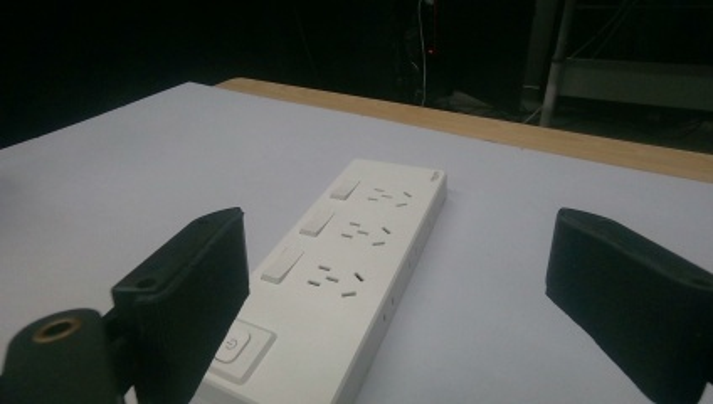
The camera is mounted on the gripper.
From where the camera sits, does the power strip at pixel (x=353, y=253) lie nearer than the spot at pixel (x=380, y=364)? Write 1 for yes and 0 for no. 0
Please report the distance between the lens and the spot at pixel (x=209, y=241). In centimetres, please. 7.6
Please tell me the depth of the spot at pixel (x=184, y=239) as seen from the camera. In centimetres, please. 7.8
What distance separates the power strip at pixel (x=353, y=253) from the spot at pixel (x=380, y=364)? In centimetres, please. 6.8
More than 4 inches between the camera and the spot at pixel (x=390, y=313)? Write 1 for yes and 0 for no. 1
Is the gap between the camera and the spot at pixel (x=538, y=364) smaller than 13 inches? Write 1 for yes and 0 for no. 1
